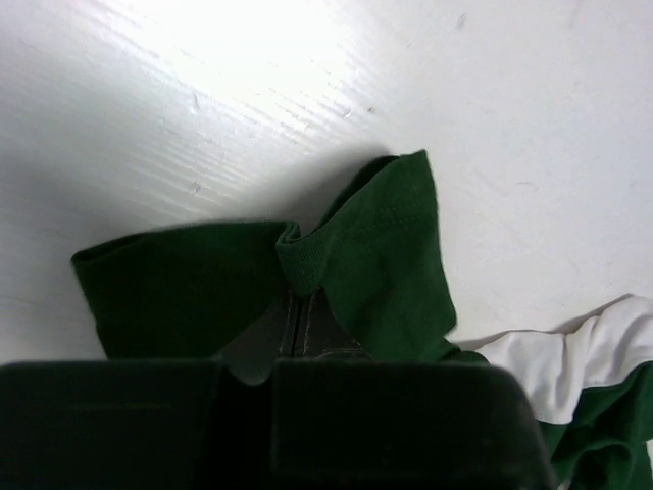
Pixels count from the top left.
At what distance from the camera does the spot @ (x=378, y=234) appear? Use a full sentence. Answer: The camera sees the spot @ (x=378, y=234) at a depth of 17cm.
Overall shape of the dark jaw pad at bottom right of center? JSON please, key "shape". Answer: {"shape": "roughly rectangular"}
farther from camera: the point at (x=598, y=271) or the point at (x=555, y=41)? Use a full sentence. Answer: Between the point at (x=598, y=271) and the point at (x=555, y=41), the greater distance from the camera belongs to the point at (x=598, y=271).
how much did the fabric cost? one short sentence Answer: I can't tell the price of the fabric from a photo.
How much is the distance from the spot @ (x=378, y=234) to the point at (x=546, y=218)? Use a full sentence. Answer: Taking depth into account, the spot @ (x=378, y=234) and the point at (x=546, y=218) are 11cm apart.
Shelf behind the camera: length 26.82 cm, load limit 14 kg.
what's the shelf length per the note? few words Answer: 26.82 cm
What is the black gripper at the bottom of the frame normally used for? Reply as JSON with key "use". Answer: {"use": "grasping and holding objects"}
